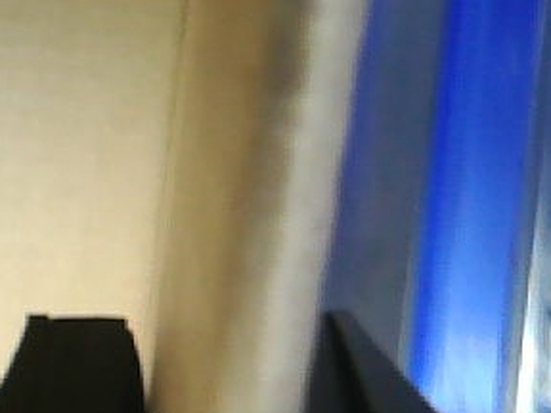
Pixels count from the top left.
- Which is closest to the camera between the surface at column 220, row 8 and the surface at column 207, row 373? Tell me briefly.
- Should be the surface at column 207, row 373.
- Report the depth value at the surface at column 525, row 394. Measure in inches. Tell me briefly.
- I'd estimate 15.1 in.
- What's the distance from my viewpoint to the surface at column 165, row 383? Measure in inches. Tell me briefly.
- Looks like 3.5 in.
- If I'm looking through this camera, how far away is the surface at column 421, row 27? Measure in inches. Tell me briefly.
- Roughly 13.3 in from the viewpoint.
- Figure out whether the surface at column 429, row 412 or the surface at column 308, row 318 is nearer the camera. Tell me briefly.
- The surface at column 308, row 318 sits closer.
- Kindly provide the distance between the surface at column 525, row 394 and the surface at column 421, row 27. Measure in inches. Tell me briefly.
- Around 5.8 in.
